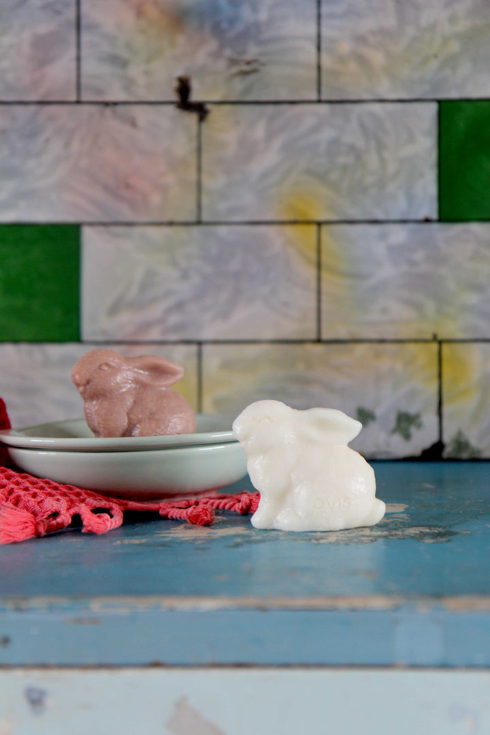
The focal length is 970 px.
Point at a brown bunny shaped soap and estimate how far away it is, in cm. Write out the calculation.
Location: (131, 395)
Opposite edges: (71, 372), (194, 419)
Span in the image = √((194 − 71)² + (419 − 372)²) = 132 px
Actual span ≈ 7.0 cm
Depth = focal length × actual span / span in the image = 970 × 7.0 / 132 = 51.4 cm
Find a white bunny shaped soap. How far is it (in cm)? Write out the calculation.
Location: (306, 468)
Opposite edges: (245, 410), (373, 524)
Span in the image = √((373 − 245)² + (524 − 410)²) = 171 px
Actual span ≈ 8.1 cm
Depth = focal length × actual span / span in the image = 970 × 8.1 / 171 = 45.9 cm
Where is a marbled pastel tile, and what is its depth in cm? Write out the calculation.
Location: (198, 282)
Opposite edges: (84, 282), (315, 282)
Span in the image = 315 − 84 = 231 px
Actual span ≈ 16.3 cm
Depth = focal length × actual span / span in the image = 970 × 16.3 / 231 = 68.4 cm
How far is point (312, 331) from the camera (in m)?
0.69
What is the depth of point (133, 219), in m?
0.69
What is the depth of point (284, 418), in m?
0.46
